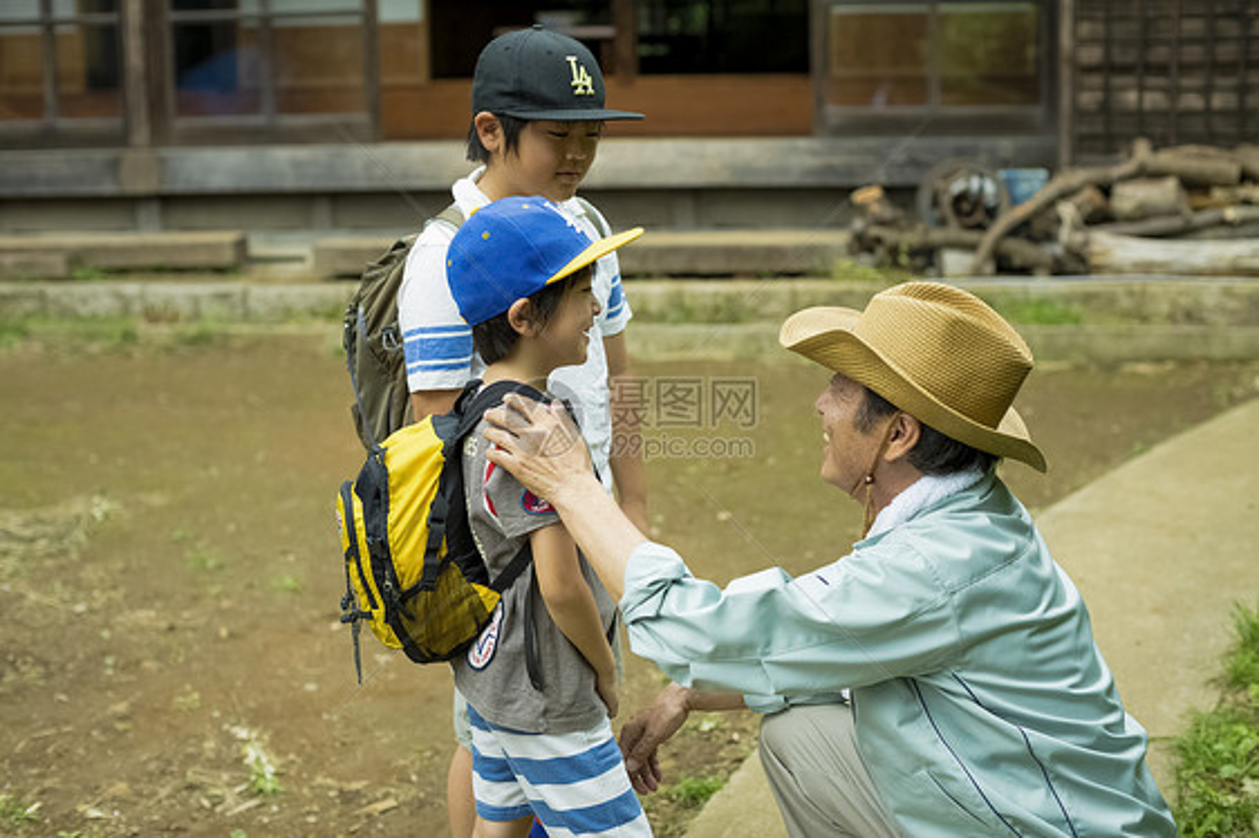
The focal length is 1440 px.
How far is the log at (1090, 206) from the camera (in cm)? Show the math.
Edge pixels: (1083, 188), (1104, 220)
Actual span ≈ 21.9 cm
Apparent span = √((1104 - 1083)² + (220 - 188)²) = 38 px
Depth = focal length · actual span / apparent span = 1440 · 21.9 / 38 = 829.9 cm
